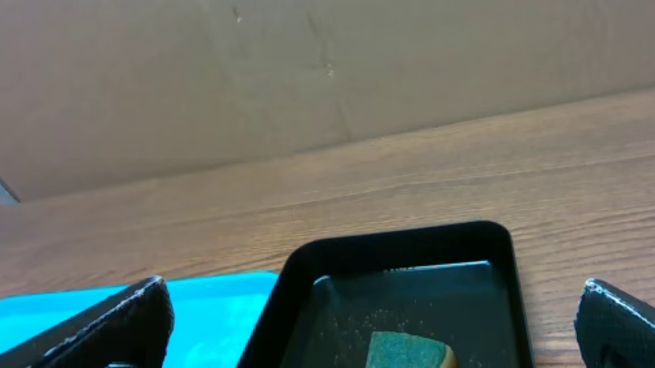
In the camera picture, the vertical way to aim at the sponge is down.
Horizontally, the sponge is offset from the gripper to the right.
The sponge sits 10.2 inches from the camera.
